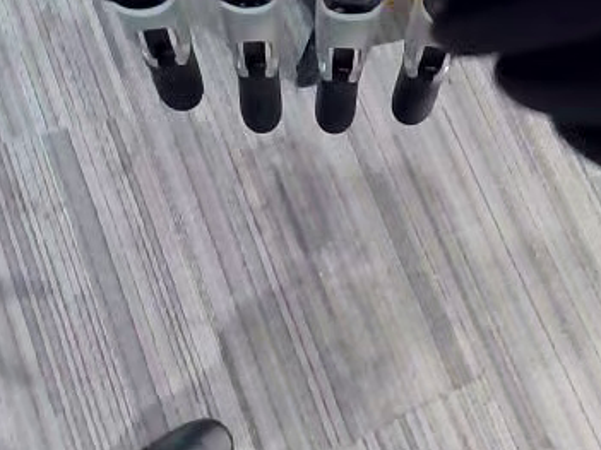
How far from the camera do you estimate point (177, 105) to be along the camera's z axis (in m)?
0.18

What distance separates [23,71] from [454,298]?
1.873 feet

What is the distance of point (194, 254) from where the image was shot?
23.54 inches

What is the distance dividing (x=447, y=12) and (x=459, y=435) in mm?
618

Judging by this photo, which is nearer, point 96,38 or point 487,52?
point 487,52

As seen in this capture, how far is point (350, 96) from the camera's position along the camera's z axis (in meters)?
0.19

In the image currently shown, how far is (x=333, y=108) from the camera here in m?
0.20

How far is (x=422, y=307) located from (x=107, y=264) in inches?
14.32

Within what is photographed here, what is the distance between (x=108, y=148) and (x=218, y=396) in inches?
11.96

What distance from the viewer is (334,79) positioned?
17.9 cm

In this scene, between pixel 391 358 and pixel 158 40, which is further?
pixel 391 358

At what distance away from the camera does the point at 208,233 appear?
0.61 m

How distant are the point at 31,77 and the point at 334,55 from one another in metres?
0.56

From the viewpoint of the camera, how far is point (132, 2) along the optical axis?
0.12 metres

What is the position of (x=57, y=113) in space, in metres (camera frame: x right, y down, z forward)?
(-0.276, -0.127, 0.608)

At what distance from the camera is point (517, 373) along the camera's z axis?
0.64 m

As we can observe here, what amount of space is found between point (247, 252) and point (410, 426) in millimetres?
268

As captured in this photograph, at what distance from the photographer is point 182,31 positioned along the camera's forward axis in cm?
14.1

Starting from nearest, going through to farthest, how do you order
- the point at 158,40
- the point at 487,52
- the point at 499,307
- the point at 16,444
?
the point at 487,52
the point at 158,40
the point at 16,444
the point at 499,307

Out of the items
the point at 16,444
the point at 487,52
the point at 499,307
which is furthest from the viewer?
the point at 499,307

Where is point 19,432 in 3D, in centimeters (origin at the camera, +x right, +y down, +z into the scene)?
(-27.0, 20.0, 51.1)

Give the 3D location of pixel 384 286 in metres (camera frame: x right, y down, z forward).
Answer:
(0.100, 0.073, 0.635)

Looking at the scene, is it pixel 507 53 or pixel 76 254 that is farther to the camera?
pixel 76 254
